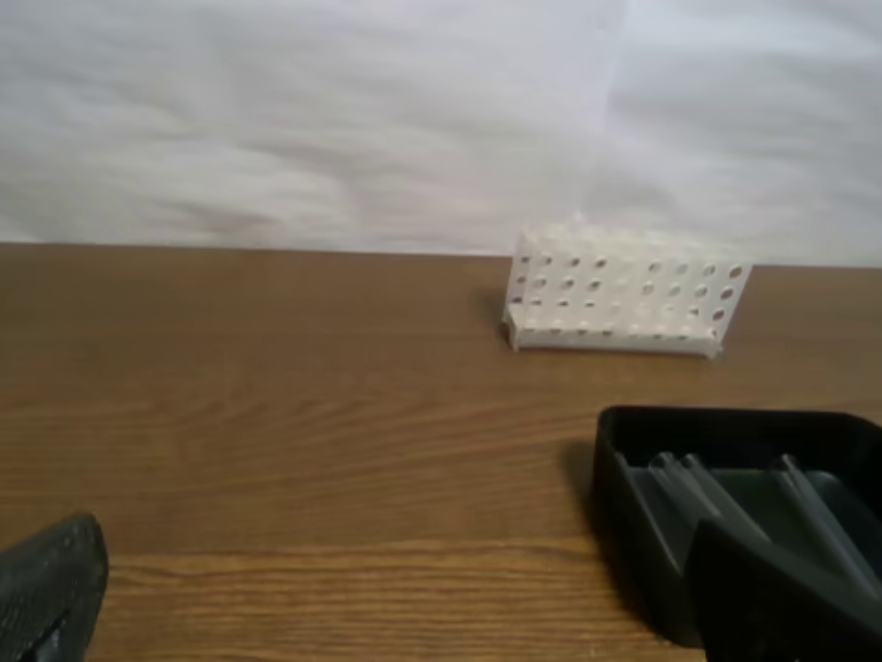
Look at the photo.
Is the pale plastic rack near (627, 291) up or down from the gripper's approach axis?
Down.
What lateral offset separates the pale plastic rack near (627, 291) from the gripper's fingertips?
17.8 centimetres right.
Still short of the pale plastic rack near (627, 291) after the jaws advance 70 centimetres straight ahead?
No.
